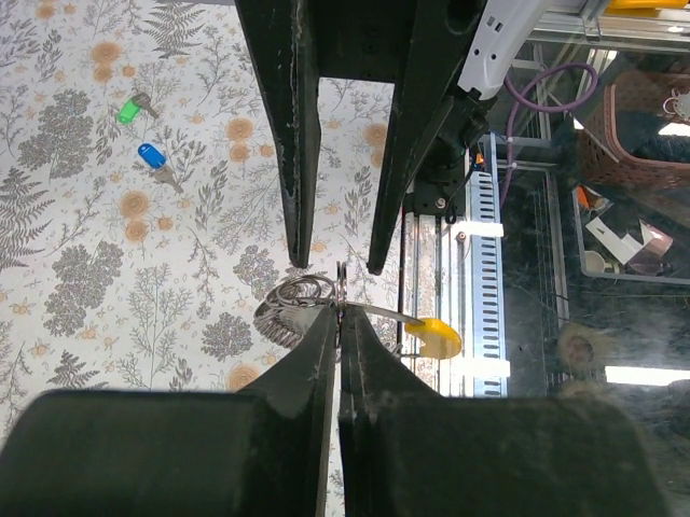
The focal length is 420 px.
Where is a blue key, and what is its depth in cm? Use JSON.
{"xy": [149, 153], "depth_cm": 58.7}
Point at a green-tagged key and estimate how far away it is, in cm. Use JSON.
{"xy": [130, 110], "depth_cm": 62.1}
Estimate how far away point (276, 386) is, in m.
0.078
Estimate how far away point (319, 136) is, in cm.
15.4
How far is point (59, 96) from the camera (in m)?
0.627
